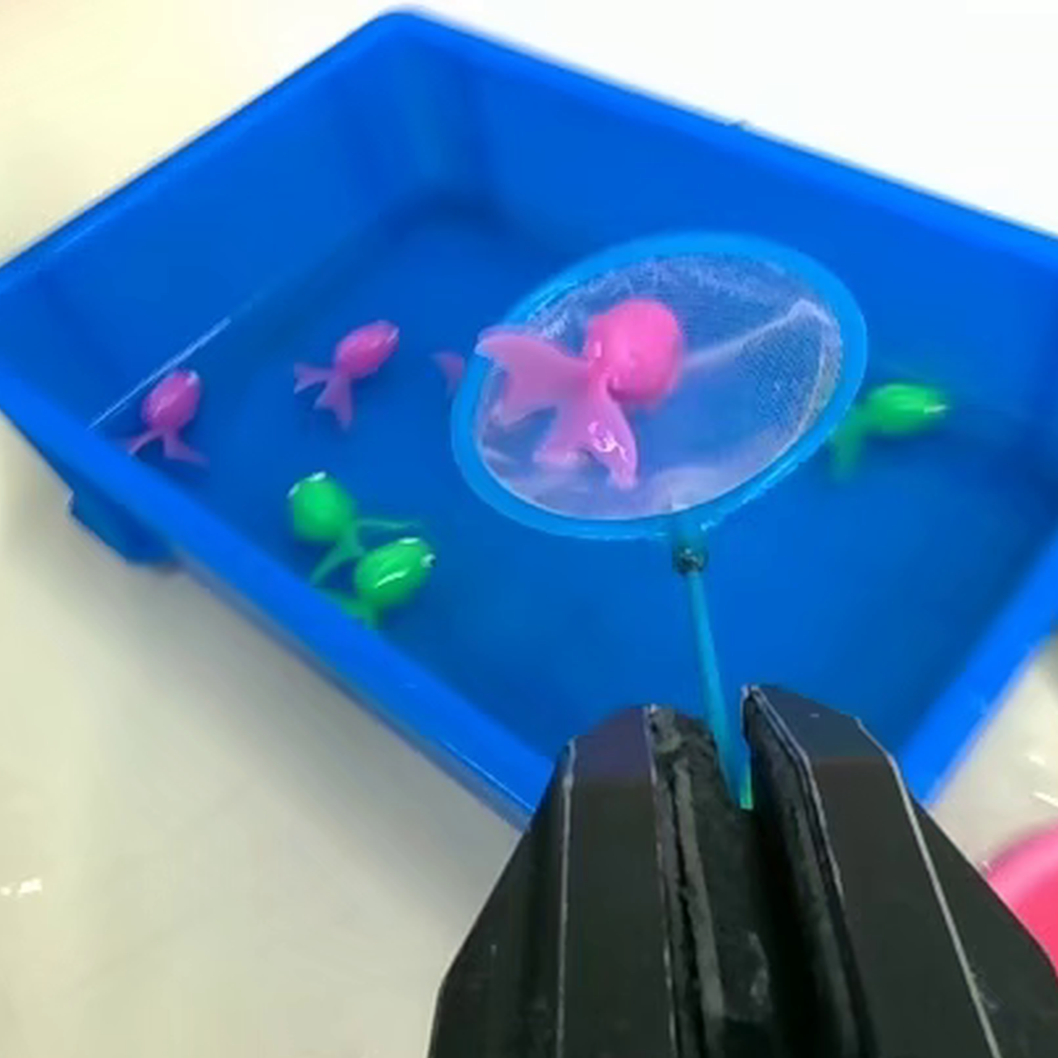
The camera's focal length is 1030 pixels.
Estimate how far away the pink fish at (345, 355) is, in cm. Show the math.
True size: about 3.3 cm
Opposite edges: (315, 406), (364, 326)
Size in the image = sqrt((364 - 315)^2 + (406 - 326)^2) = 94 px
Depth = focal length * true size / size in the image = 1030 * 3.3 / 94 = 36.2 cm
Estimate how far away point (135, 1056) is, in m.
0.256
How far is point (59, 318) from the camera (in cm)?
31.4
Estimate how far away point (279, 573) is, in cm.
23.8
